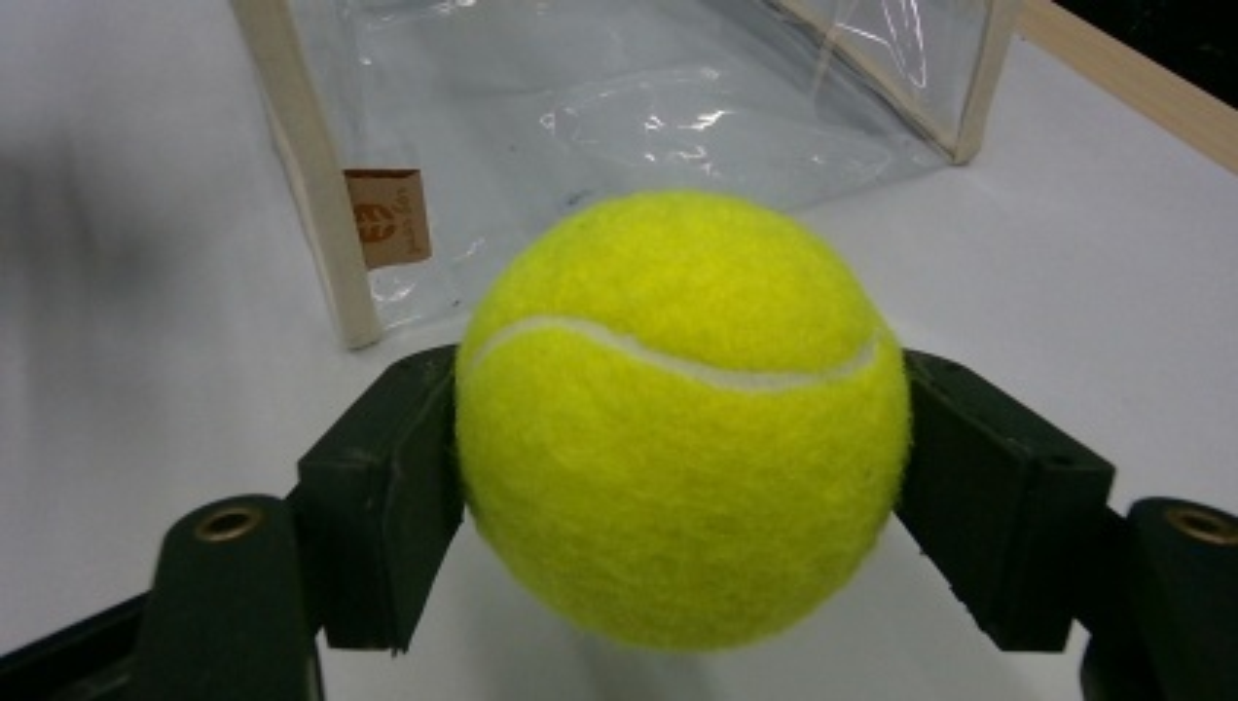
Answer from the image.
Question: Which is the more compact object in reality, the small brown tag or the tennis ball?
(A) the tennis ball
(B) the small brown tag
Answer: B

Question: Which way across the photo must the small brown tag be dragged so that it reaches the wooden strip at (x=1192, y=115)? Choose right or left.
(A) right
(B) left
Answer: A

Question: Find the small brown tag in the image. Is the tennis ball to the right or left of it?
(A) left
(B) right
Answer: B

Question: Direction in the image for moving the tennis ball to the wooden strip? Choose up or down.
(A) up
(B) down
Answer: A

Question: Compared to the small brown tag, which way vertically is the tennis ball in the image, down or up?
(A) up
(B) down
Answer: B

